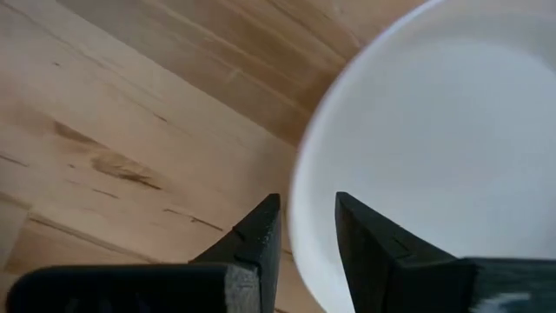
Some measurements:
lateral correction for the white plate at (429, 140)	Right
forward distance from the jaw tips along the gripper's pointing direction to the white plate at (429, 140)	3.4 centimeters
